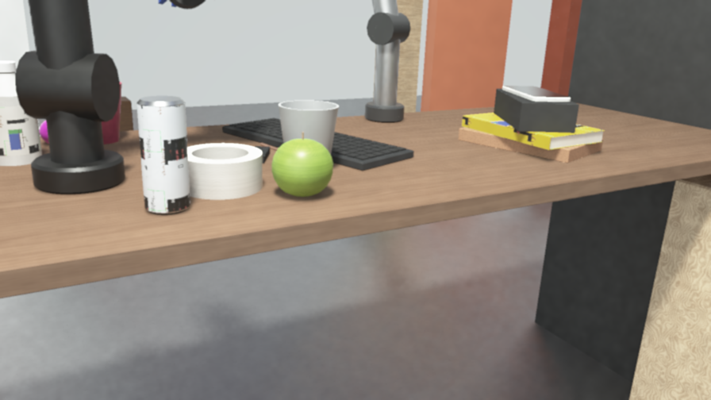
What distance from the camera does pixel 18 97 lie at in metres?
0.744

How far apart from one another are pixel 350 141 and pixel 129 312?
1.201m

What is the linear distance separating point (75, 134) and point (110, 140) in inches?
10.85

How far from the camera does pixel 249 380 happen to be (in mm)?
1592

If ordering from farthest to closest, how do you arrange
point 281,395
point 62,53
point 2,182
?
point 281,395 > point 2,182 > point 62,53

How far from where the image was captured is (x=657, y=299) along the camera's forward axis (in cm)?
131.7

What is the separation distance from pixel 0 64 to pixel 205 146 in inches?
12.52

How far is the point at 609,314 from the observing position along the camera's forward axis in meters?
1.686

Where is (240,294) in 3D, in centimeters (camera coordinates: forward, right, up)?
(204.7, -39.2, -32.2)

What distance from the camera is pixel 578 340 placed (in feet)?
5.892

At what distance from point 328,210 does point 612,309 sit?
1225 millimetres

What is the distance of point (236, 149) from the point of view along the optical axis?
2.775ft

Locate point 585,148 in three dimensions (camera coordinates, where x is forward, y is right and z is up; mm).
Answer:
(1068, 407, 91)

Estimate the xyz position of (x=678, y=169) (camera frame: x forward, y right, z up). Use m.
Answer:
(1.053, 0.564, 0.053)

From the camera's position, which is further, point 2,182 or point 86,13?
point 2,182

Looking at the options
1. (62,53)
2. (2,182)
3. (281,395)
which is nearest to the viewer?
(62,53)

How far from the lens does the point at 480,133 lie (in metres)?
1.133

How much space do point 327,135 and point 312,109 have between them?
76 mm

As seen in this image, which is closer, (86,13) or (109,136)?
(86,13)

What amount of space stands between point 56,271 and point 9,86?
41.6 cm

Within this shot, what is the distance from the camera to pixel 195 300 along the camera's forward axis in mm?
1998

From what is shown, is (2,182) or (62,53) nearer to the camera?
(62,53)

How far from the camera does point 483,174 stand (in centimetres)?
94.0
